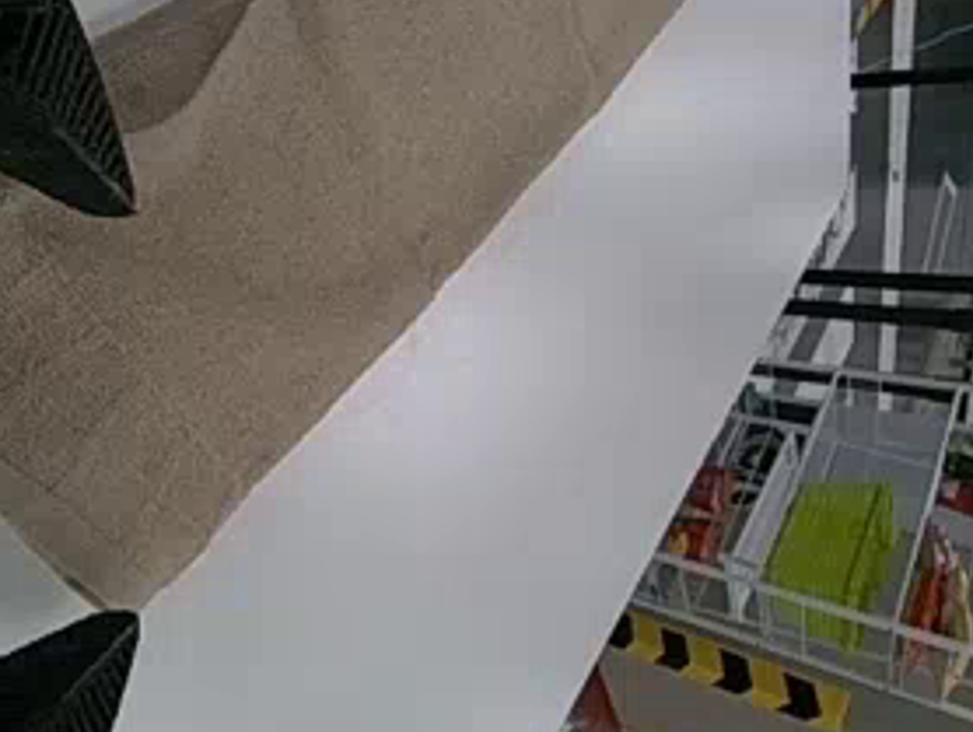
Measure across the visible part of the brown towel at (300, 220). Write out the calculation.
Actual size: about 17.0 cm
Endpoints: (104, 41), (411, 322)
Size in the image = sqrt((411 - 104)^2 + (322 - 41)^2) = 416 px
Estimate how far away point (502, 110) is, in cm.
40.4
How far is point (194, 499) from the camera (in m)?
0.288
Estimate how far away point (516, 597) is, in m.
0.526
